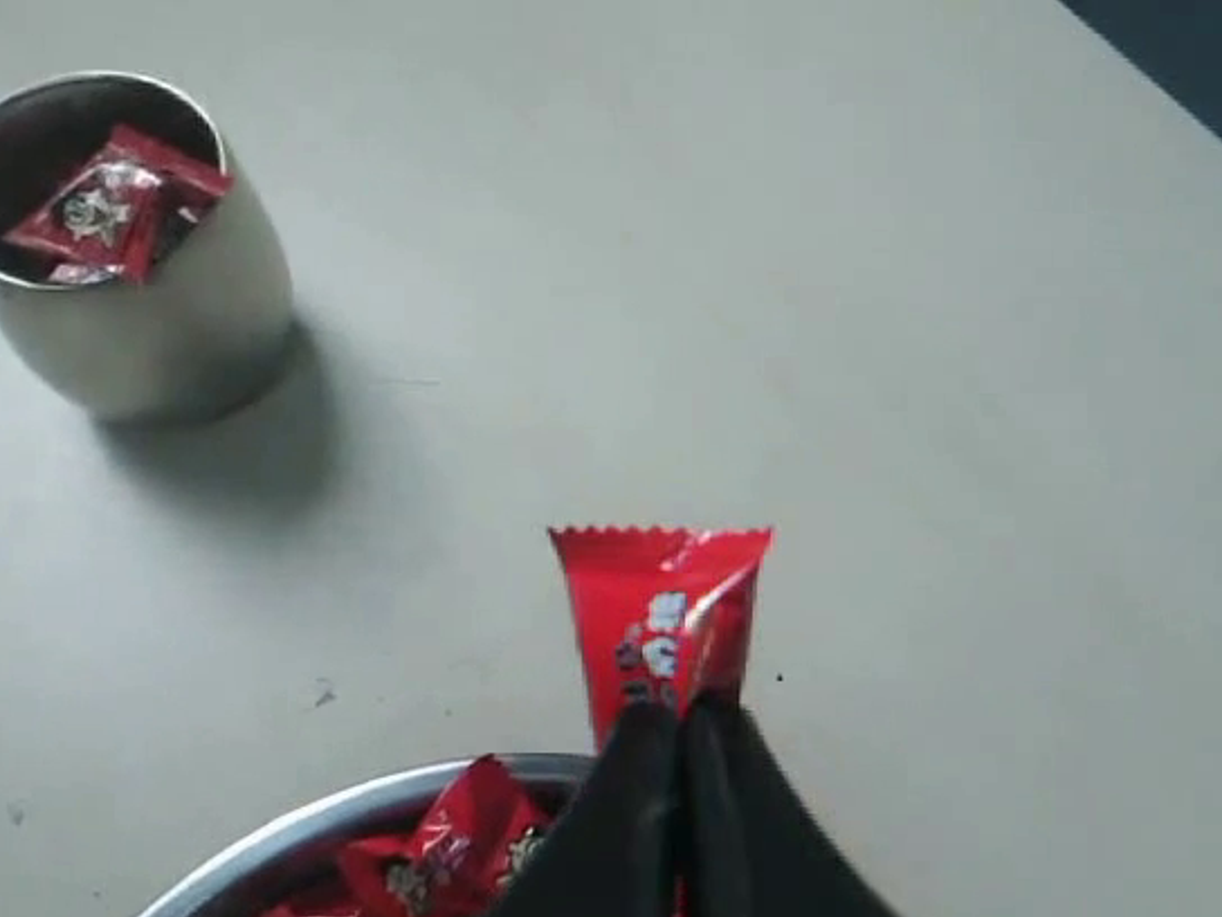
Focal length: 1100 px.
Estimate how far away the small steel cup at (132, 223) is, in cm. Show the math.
Actual span ≈ 8.9 cm
Edge pixels: (132, 75), (132, 419)
Apparent span = 419 - 75 = 344 px
Distance = focal length × actual span / apparent span = 1100 × 8.9 / 344 = 28.5 cm
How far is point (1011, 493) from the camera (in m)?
0.340
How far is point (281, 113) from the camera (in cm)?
38.3
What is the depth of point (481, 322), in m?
0.353
